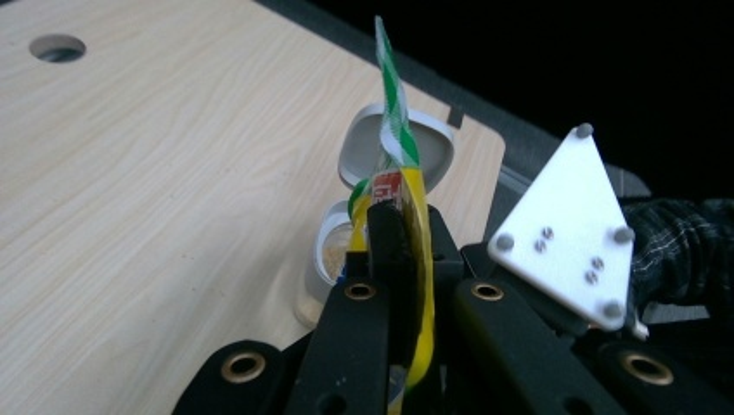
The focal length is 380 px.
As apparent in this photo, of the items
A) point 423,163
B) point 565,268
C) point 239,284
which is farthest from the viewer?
point 239,284

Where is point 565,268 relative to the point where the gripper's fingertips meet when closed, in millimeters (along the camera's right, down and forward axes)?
(69, 17, 34)

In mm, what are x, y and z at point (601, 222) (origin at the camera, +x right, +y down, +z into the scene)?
(99, 6, 158)

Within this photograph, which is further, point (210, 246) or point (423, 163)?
point (210, 246)

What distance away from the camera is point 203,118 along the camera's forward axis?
0.414 meters

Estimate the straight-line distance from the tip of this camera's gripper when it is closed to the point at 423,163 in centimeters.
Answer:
16.4

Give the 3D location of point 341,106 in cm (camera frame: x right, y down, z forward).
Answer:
(-3.3, -13.2, 48.9)

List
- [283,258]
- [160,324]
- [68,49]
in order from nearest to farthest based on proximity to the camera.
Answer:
[160,324] → [283,258] → [68,49]

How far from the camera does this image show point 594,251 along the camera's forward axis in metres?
0.153

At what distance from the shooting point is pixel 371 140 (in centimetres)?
25.9

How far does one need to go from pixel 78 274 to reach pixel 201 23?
14.24 inches

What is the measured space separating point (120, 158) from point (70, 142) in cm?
4.6

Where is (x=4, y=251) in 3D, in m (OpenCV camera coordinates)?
(-0.280, 0.034, 0.288)

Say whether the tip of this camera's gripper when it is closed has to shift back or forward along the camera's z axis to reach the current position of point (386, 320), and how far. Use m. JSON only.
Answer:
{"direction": "back", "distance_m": 0.049}

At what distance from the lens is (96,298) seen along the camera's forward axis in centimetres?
28.9

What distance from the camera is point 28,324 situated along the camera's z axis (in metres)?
0.268

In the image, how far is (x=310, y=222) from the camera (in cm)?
38.2

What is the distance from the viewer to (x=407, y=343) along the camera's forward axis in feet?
0.254

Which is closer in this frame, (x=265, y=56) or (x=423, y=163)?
(x=423, y=163)

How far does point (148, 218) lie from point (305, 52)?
318mm

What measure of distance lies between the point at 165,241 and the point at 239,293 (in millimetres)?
81

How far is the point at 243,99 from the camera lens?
1.464ft

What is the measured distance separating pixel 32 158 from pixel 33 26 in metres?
0.189

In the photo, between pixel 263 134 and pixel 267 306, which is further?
pixel 263 134

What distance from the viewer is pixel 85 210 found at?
1.060ft

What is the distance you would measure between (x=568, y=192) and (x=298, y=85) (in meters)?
0.400

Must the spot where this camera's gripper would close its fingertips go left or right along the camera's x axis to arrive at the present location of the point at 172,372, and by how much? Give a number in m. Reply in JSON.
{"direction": "left", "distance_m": 0.155}
